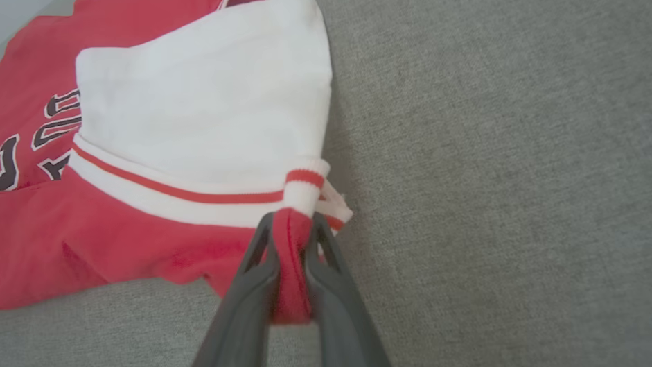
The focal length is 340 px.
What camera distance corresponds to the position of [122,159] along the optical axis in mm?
149

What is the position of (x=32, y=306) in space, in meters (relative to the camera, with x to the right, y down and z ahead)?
(-0.168, 0.071, 0.178)

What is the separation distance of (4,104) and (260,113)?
0.782 feet

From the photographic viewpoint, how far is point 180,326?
14.1 cm

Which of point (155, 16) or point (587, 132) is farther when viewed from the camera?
point (155, 16)

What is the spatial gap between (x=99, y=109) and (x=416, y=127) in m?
0.151

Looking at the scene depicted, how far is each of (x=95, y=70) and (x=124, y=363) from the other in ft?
0.472

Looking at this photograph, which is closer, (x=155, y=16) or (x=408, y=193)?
(x=408, y=193)

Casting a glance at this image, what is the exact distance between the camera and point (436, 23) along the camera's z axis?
13.7cm

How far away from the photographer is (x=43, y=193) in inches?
6.97

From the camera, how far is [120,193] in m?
0.146

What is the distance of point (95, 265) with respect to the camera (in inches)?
5.84

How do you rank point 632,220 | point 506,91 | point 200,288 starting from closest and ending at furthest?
point 632,220 < point 506,91 < point 200,288

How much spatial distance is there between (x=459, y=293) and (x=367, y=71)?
0.297ft

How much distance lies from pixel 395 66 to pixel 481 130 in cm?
4.2

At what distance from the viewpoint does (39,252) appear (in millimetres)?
158

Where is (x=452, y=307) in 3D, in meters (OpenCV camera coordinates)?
(0.040, 0.040, 0.111)

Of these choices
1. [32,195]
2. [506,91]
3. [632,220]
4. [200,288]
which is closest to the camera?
[632,220]

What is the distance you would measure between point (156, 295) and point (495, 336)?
13.6 centimetres

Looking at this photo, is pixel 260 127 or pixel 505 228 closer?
pixel 505 228

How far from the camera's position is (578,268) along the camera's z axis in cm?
10.1

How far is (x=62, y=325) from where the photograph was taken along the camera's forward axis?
6.57 inches

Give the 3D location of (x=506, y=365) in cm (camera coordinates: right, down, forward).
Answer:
(5.4, 5.4, 10.3)
